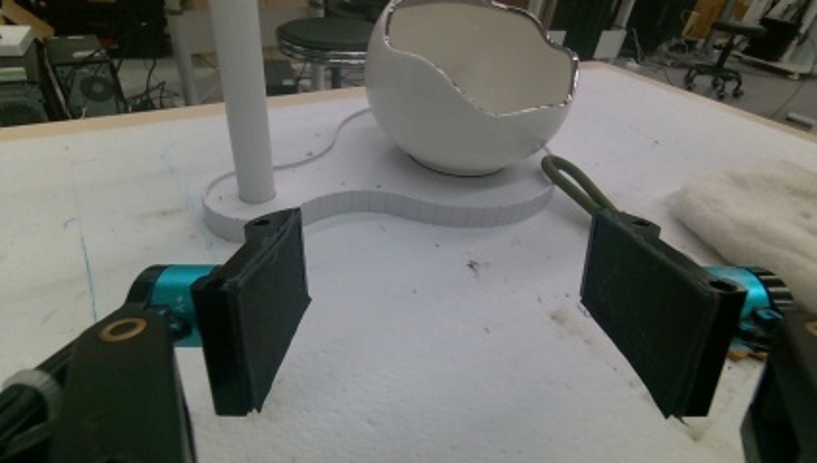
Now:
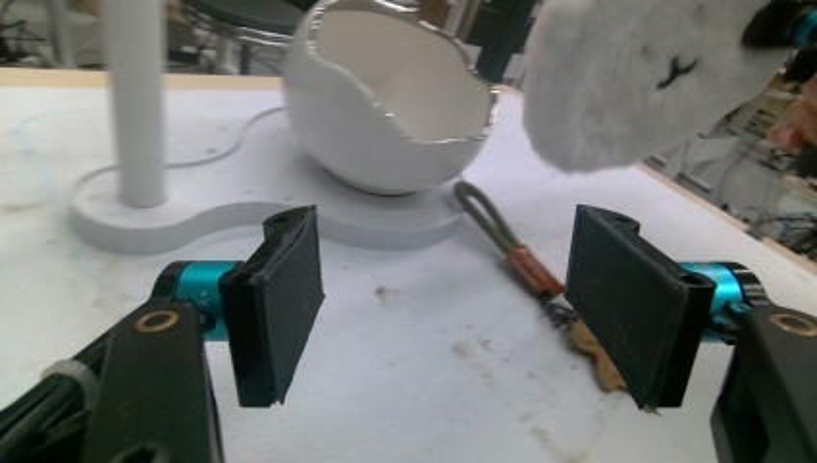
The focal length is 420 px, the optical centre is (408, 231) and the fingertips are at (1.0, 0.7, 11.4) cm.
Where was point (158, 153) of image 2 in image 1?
[266, 157]
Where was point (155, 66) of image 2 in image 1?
[258, 78]
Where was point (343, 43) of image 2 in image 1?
[419, 36]
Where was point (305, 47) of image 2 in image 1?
[381, 44]
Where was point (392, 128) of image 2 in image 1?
[468, 104]
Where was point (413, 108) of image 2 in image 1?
[492, 89]
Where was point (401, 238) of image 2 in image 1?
[491, 214]
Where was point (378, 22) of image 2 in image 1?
[450, 10]
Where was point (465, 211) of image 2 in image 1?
[555, 184]
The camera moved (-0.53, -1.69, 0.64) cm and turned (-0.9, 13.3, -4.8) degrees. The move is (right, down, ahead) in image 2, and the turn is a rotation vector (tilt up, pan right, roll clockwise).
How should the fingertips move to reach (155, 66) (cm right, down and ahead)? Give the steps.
Match in image 1: (258, 78)
Lens distortion: small
Corrected for the turn = (258, 78) rotated by (0.9, -13.3, 4.8) degrees = (151, 34)
Disparity in y = 34 - 66 = -32 px
Pixels from centre = 34 - 231 = -197 px
Depth = (focal length · move down - pixels from centre · move ahead) / disparity = (420 · (-1.69) - (-197) · 0.64) / (-32) = (-709.8 - (-126.08)) / (-32) = -583.72 / (-32) = 18.2 cm
Right of the camera = (x - centre x) · depth / focal length = (155 - 408) · 18.2 / 420 = -11.0 cm
Down from the camera = (y - centre y) · depth / focal length = (66 - 231) · 18.2 / 420 = -7.2 cm
Offset = (right, down, depth) - fingertips = (-11.0, -7.2, 18.2) - (1.0, 0.7, 11.4) = (-12.0, -7.9, 6.8) cm
Between the fingers? no
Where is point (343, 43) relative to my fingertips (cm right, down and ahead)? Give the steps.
Match in image 1: (419, 36)
Lens distortion: small
Corrected for the turn = (419, 36) rotated by (0.9, -13.3, 4.8) degrees = (337, 22)
Disparity in y = 22 - 43 = -21 px
Pixels from centre = 22 - 231 = -209 px
Depth = (focal length · move down - pixels from centre · move ahead) / disparity = (420 · (-1.69) - (-209) · 0.64) / (-21) = (-709.8 - (-133.76)) / (-21) = -576.04 / (-21) = 27.4 cm
Right of the camera = (x - centre x) · depth / focal length = (343 - 408) · 27.4 / 420 = -4.2 cm
Down from the camera = (y - centre y) · depth / focal length = (43 - 231) · 27.4 / 420 = -12.3 cm
Offset = (right, down, depth) - fingertips = (-4.2, -12.3, 27.4) - (1.0, 0.7, 11.4) = (-5.2, -13.0, 16.0) cm
Between the fingers? no
